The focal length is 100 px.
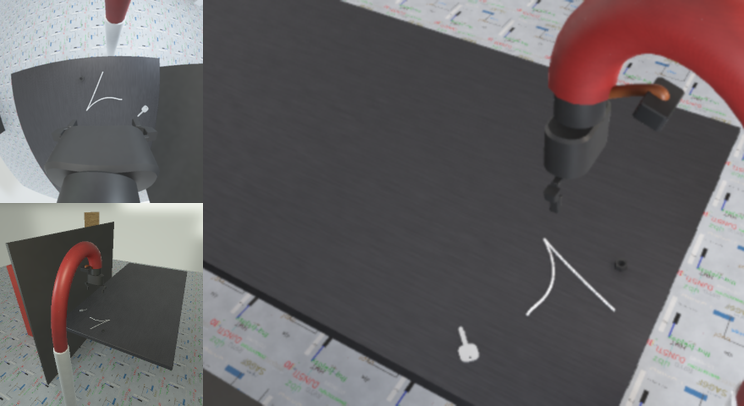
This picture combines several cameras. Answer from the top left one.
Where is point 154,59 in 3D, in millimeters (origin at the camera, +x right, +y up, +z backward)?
(221, 179, -363)

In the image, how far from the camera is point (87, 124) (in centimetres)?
45.7

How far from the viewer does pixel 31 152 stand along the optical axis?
6.046ft

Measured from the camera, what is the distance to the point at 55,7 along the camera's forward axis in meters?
1.05

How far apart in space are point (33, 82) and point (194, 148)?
0.95m

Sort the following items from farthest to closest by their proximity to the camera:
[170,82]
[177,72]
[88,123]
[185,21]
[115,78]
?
[185,21], [170,82], [177,72], [88,123], [115,78]

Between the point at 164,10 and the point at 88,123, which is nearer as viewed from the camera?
the point at 88,123

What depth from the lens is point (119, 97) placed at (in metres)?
0.42

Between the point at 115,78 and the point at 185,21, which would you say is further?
the point at 185,21

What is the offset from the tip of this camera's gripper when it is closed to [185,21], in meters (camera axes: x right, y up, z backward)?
(1.434, 1.470, -0.753)

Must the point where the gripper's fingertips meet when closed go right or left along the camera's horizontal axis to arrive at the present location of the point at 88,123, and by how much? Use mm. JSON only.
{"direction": "left", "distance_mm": 65}

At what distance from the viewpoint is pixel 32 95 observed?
44.0 centimetres

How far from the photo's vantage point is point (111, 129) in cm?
10.4

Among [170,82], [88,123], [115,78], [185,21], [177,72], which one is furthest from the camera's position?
[185,21]

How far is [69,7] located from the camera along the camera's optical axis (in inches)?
41.53

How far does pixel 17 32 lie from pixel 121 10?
86.91 inches

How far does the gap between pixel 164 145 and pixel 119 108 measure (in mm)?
701

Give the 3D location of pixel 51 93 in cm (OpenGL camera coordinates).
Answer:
(-23.1, 3.5, -43.1)

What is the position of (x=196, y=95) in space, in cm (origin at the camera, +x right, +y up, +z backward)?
(52.6, 3.7, -38.6)

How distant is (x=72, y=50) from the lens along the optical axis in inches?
48.98

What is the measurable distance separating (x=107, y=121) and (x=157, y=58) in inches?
13.97

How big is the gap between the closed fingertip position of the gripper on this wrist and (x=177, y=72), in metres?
0.70

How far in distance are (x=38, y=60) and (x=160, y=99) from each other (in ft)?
5.67

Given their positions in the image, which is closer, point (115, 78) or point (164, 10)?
point (115, 78)

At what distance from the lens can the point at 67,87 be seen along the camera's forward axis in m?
0.42

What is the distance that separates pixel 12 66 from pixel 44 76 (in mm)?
1788
